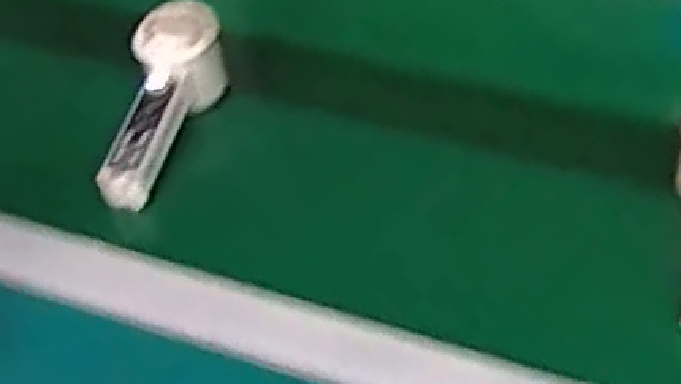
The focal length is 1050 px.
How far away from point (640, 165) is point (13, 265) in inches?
17.07

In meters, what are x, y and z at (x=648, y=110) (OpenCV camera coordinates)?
(0.218, -0.058, 0.736)

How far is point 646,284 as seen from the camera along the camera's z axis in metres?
0.776

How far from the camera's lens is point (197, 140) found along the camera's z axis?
79.9 cm

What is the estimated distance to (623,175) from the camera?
0.752m

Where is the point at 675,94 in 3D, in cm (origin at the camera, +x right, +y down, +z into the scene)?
(24.1, -7.0, 74.7)

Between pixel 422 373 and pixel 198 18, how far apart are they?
0.972 feet

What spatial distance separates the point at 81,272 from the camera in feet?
2.216

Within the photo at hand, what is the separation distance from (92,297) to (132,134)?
4.47 inches

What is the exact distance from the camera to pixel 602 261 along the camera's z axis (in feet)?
2.598

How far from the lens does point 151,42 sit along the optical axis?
734 millimetres

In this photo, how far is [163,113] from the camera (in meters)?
0.714

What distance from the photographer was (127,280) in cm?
67.1

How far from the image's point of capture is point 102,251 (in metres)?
0.678

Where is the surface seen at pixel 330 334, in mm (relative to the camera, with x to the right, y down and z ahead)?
(-6, 87, 648)
